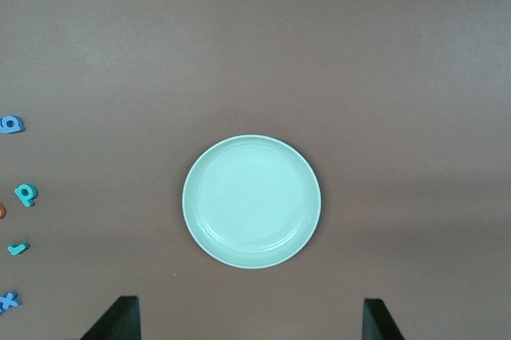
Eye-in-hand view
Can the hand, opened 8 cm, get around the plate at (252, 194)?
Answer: Nope.
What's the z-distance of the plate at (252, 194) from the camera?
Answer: 22.1 in.
